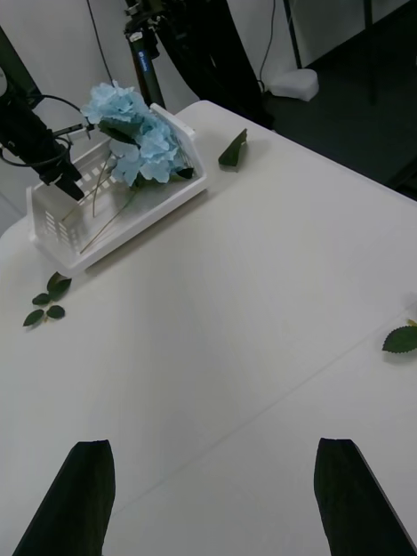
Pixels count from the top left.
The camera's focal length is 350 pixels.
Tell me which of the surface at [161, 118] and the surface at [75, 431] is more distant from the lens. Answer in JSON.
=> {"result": "surface at [161, 118]"}
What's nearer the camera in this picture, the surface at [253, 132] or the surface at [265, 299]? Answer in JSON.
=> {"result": "surface at [265, 299]"}
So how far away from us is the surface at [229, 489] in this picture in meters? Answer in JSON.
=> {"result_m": 0.363}
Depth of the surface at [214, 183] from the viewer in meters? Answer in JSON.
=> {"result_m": 0.729}
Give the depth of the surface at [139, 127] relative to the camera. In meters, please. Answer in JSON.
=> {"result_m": 0.678}
